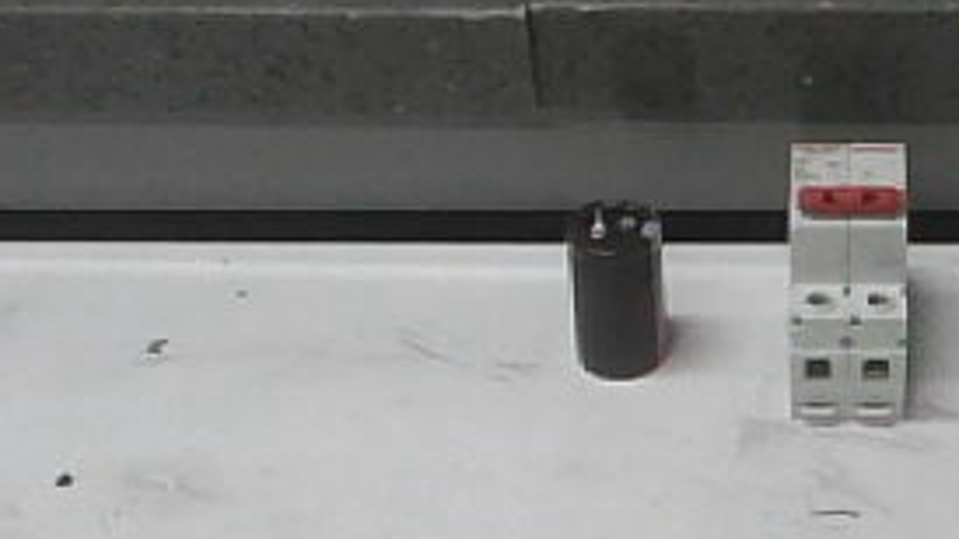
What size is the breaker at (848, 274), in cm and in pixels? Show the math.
True size ≈ 8.3 cm
Opposite edges: (848, 145), (848, 418)
Size in pixels = 418 − 145 = 273 px
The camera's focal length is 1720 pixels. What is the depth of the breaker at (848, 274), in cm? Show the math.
Distance = focal length × true size ÷ size in pixels = 1720 × 8.3 ÷ 273 = 52.3 cm
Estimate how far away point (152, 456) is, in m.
0.532
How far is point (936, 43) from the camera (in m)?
0.553
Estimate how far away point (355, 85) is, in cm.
57.4
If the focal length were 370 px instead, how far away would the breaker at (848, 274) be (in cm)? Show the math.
Distance = focal length × true size ÷ size in pixels = 370 × 8.3 ÷ 273 = 11.2 cm
